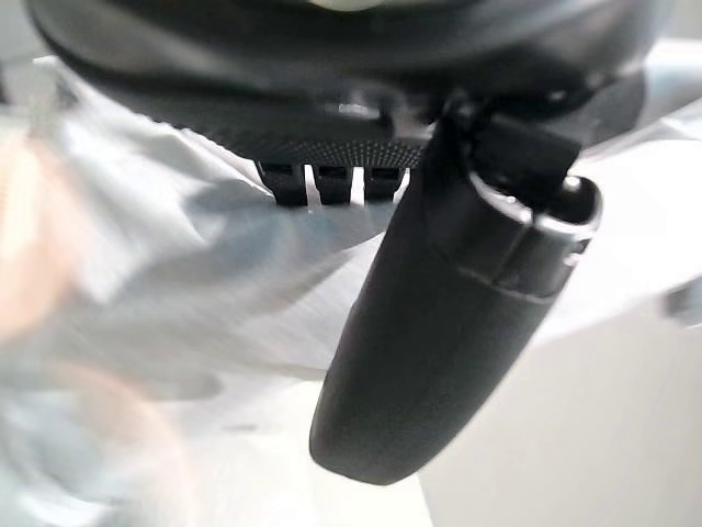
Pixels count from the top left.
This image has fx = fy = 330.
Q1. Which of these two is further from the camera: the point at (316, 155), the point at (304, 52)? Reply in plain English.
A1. the point at (316, 155)

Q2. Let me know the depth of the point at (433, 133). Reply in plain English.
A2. Its depth is about 0.066 meters.

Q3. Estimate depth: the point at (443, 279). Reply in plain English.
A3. Around 0.070 meters.

